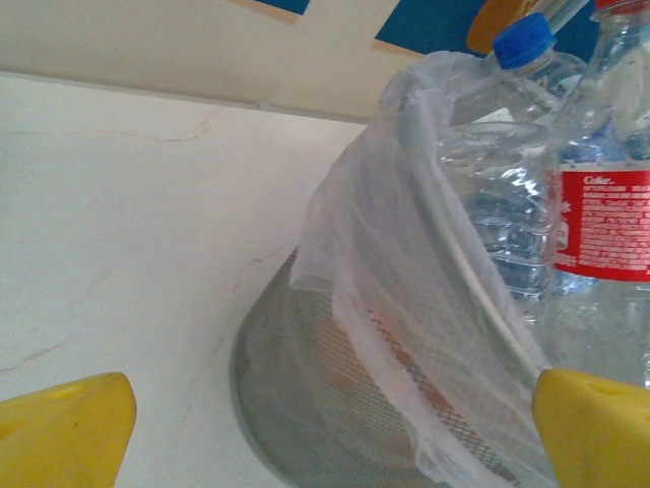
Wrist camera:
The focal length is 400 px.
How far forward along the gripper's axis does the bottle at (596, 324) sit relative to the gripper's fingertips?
Around 0.098 m to go.
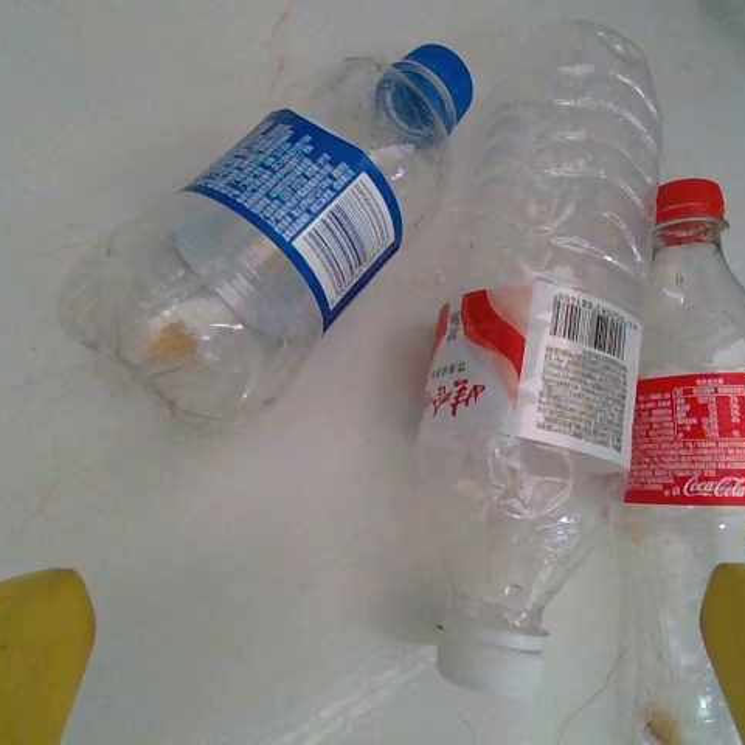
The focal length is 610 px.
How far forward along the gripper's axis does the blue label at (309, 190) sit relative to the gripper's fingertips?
Around 0.099 m to go.
